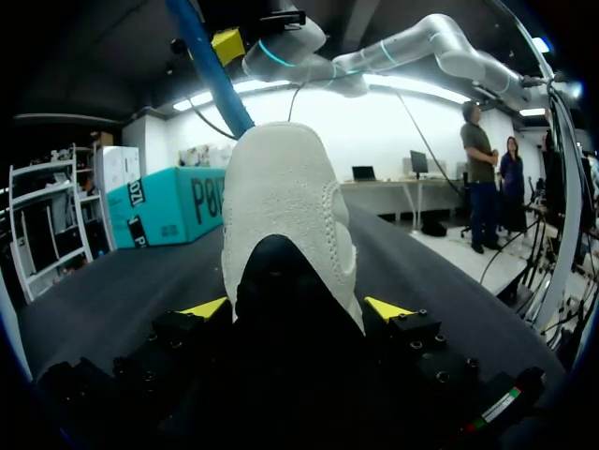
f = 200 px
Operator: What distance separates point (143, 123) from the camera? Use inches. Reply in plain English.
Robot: Point (143, 123) appears at a camera distance of 91.3 inches.
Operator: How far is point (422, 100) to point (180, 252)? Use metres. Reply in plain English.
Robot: The Euclidean distance from point (422, 100) to point (180, 252) measures 4.306 metres.
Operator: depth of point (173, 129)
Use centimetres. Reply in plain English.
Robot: From where the picture was taken, point (173, 129) is about 296.6 centimetres away.
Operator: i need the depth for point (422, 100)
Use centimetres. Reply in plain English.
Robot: In this image, the depth of point (422, 100) is roughly 263.3 centimetres.
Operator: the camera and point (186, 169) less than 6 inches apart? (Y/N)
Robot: N.
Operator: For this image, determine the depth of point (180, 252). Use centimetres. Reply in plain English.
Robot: Along the camera's viewing axis, point (180, 252) is 30.9 centimetres out.
